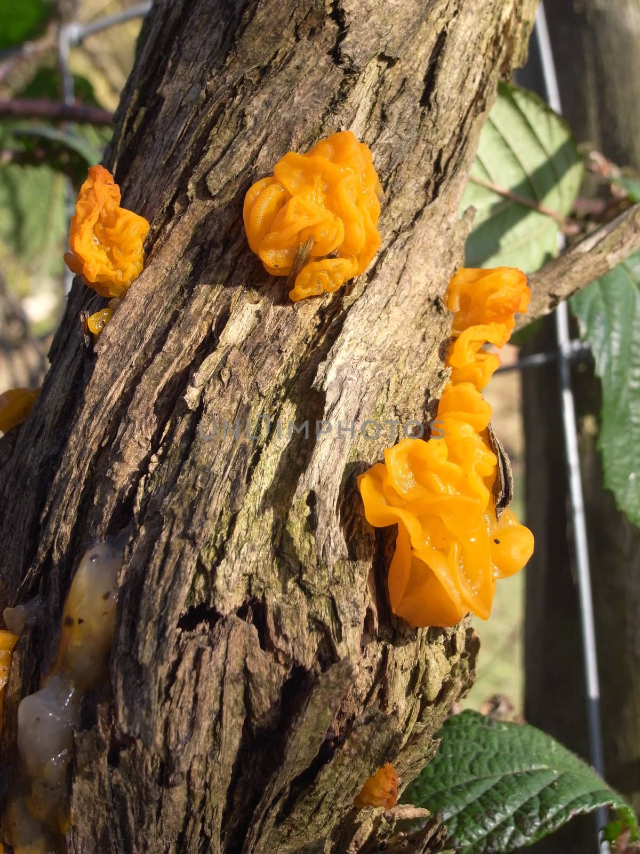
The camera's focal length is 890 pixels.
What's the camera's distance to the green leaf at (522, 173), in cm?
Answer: 21.0 centimetres.
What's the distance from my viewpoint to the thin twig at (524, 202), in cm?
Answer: 21.1 centimetres.
